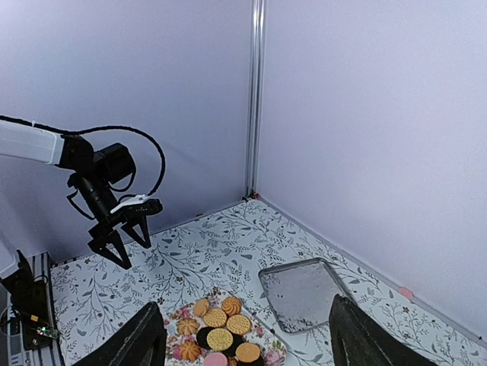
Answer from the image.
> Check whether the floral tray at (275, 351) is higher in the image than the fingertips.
no
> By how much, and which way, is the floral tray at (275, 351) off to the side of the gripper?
56 mm right
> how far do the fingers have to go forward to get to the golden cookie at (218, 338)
approx. 188 mm
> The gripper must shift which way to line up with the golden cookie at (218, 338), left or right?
left
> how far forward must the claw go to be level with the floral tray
approx. 174 mm
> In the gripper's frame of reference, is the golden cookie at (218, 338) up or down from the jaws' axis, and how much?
344 mm down
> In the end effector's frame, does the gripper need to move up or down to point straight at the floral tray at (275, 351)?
down
